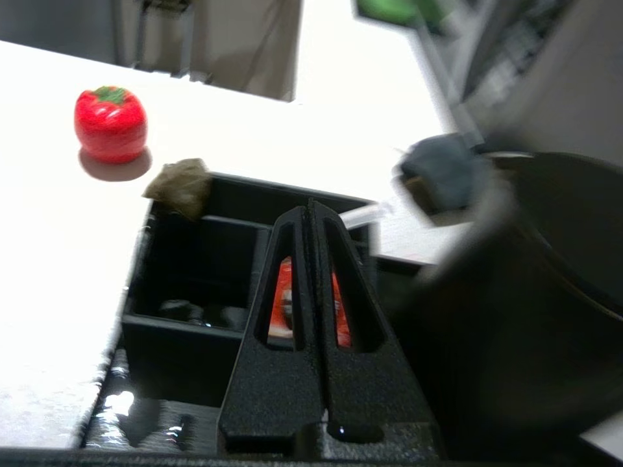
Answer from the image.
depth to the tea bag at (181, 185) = 27.1 cm
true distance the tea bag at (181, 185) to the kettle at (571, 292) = 22.6 cm
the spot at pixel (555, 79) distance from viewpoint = 46.9 cm
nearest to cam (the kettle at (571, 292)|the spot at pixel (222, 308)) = The kettle at (571, 292)
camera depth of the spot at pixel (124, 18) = 133.6 cm
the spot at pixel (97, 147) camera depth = 37.0 cm
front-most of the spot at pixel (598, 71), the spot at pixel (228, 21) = The spot at pixel (598, 71)
